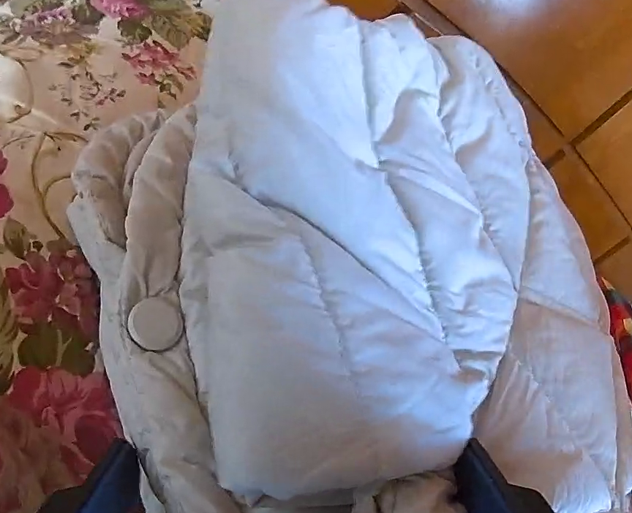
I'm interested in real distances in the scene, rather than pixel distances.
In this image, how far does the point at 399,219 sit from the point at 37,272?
0.440 ft

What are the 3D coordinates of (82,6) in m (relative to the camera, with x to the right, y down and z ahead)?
(-0.182, -0.212, 0.291)

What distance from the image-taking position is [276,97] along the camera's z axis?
0.394ft

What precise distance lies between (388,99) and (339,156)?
3.8 centimetres

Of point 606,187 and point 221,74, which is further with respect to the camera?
point 606,187

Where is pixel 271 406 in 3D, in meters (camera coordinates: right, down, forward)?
(-0.010, 0.032, 0.093)

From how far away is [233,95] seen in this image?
4.80 inches

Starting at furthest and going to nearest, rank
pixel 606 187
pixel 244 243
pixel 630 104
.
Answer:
pixel 606 187 > pixel 630 104 > pixel 244 243

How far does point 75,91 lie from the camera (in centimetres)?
23.1

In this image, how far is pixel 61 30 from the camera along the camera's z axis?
0.861 feet

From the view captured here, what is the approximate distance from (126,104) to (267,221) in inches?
7.60

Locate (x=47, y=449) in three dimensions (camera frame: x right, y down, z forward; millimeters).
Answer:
(-83, 57, 112)

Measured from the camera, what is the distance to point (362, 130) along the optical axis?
12.8cm

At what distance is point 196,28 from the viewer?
358mm

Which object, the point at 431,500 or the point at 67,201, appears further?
the point at 67,201

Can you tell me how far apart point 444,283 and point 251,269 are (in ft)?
0.180

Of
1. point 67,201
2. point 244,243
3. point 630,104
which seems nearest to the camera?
point 244,243

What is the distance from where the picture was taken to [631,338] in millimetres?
661

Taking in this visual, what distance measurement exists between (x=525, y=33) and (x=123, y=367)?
2.111ft

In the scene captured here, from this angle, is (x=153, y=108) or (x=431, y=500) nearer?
(x=431, y=500)

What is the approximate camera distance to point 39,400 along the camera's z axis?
4.77 inches

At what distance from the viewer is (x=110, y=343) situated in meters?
0.128

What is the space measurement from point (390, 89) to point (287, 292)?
83mm
